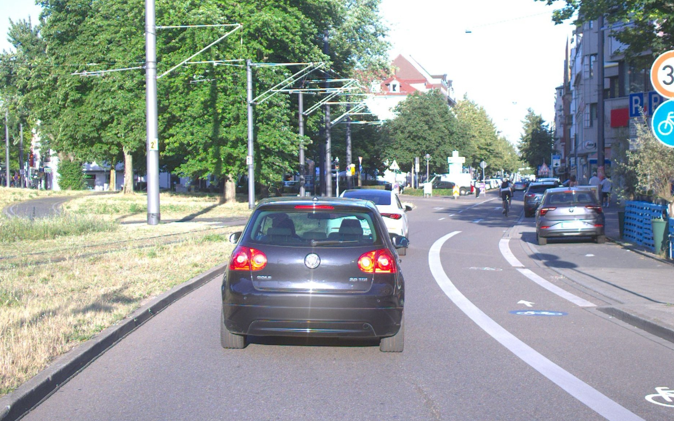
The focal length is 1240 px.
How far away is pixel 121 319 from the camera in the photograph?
44.7 feet

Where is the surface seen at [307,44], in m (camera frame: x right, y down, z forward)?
(-1.45, -8.16, 61.58)

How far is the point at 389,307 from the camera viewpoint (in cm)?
1077

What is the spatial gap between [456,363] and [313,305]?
1.67 metres

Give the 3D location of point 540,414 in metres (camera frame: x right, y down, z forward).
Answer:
(1.44, 1.43, 8.77)

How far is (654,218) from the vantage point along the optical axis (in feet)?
95.3

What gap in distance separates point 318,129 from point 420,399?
62698 mm

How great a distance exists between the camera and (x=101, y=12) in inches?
2763

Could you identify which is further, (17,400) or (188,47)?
(188,47)

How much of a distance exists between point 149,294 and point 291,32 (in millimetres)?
45360

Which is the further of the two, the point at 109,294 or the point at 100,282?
the point at 100,282

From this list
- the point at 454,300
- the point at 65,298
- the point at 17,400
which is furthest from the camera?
the point at 454,300

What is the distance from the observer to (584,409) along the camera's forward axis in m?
9.14

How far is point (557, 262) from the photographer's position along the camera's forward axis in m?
26.7

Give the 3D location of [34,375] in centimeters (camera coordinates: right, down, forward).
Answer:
(-235, 127, 963)

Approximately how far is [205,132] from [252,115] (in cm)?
252

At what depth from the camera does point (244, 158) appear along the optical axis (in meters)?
63.8

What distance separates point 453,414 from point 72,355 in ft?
11.9

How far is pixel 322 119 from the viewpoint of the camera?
7287cm

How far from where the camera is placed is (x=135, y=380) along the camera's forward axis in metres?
9.99

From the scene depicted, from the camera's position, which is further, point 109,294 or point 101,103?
point 101,103

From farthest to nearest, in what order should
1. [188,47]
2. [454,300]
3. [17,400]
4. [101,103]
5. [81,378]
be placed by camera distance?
[101,103] → [188,47] → [454,300] → [81,378] → [17,400]

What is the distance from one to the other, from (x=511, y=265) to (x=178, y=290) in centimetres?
1021
